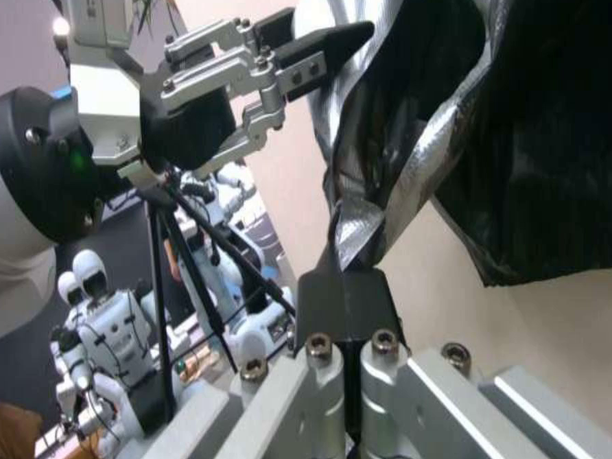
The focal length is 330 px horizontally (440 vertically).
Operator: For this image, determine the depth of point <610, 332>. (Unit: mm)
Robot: 366
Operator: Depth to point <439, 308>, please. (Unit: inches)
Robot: 20.4
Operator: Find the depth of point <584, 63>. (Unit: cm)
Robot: 24.7
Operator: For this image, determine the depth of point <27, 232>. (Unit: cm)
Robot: 18.1
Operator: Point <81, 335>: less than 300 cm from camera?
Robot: yes
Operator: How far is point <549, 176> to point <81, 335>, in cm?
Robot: 206.6
